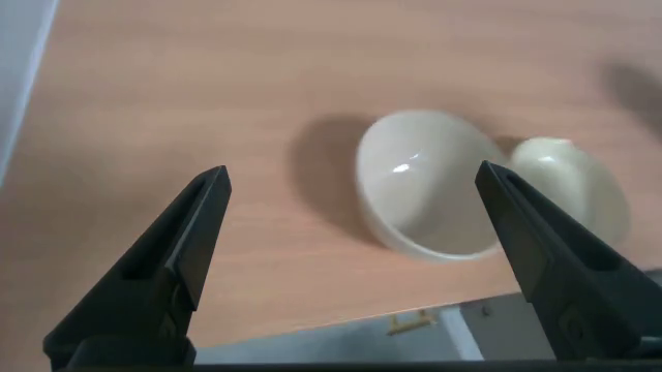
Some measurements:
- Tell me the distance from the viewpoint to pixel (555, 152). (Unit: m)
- about 0.403 m
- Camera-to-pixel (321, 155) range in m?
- about 0.388 m
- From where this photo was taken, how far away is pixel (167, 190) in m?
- about 0.326 m
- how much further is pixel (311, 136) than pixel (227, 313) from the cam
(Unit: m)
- about 0.103 m
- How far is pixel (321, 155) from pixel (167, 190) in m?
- about 0.165 m
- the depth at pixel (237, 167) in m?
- about 0.356 m
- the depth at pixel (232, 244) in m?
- about 0.317 m
